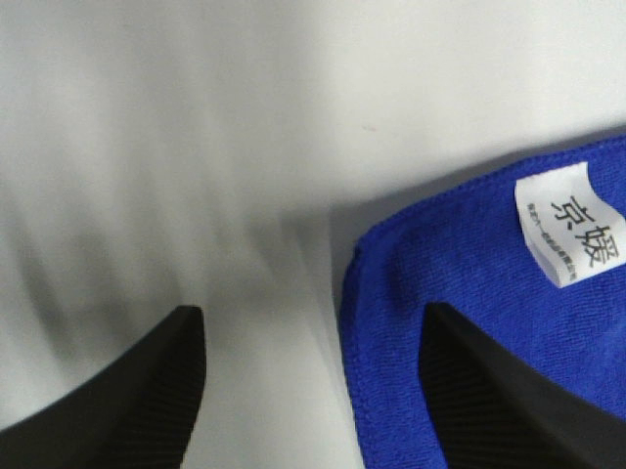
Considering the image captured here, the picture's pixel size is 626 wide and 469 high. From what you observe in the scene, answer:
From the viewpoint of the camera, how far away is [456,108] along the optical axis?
5.21 inches

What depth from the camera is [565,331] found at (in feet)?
0.52

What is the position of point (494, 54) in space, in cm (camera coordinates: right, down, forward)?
(4.9, -4.3, 13.1)

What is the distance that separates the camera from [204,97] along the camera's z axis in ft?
0.38

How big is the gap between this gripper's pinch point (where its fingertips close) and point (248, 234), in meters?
0.03

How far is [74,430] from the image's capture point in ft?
0.22

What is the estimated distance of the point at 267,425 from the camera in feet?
0.47

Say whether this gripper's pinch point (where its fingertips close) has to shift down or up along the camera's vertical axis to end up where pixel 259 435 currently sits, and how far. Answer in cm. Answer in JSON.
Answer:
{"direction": "down", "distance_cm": 3.4}

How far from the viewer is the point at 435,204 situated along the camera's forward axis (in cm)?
13.2

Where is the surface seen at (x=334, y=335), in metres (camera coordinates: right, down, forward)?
(0.007, 0.036, 0.142)

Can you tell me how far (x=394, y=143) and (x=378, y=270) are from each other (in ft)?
0.12

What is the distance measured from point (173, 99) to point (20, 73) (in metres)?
0.03

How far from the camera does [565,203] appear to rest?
5.43 inches

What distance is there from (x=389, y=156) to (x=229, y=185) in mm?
44

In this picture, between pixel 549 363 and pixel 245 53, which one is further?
pixel 549 363

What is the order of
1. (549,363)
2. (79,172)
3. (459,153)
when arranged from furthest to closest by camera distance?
(549,363)
(459,153)
(79,172)

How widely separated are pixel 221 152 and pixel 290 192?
0.068ft

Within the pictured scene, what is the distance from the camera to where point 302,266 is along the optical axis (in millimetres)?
133

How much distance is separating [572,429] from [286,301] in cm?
8.0

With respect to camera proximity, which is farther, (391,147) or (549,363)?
(549,363)

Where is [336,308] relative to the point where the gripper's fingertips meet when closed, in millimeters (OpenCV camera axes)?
(8, -4, 19)

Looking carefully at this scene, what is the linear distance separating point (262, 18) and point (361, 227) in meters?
0.06

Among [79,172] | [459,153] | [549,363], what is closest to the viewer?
[79,172]

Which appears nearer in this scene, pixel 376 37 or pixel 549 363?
pixel 376 37

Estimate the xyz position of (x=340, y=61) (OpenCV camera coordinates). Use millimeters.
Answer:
(7, -38, 121)

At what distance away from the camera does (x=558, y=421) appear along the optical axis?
70 millimetres

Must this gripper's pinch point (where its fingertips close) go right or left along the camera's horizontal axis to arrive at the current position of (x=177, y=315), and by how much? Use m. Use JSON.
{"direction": "left", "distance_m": 0.030}
